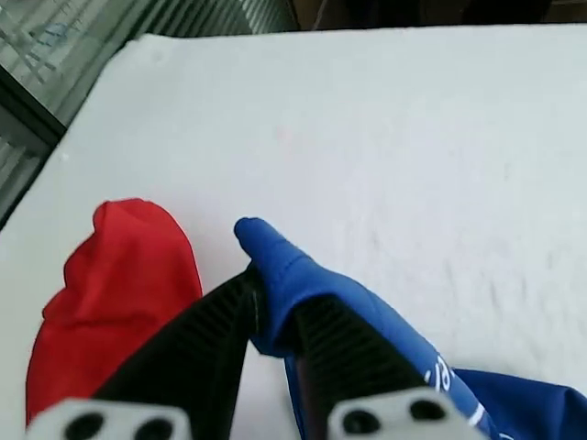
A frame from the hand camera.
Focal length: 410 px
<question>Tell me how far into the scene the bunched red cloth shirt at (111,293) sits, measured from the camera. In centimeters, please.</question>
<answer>Approximately 34.3 cm.</answer>
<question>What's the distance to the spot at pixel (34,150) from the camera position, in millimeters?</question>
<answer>Approximately 536 mm.</answer>
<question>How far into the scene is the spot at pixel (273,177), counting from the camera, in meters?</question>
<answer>Approximately 0.423 m.</answer>
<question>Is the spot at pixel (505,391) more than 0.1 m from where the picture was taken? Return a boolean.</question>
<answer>True</answer>
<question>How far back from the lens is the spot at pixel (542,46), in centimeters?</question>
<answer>Approximately 43.1 cm.</answer>
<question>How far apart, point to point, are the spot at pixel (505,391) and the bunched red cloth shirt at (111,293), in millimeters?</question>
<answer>Approximately 297 mm.</answer>
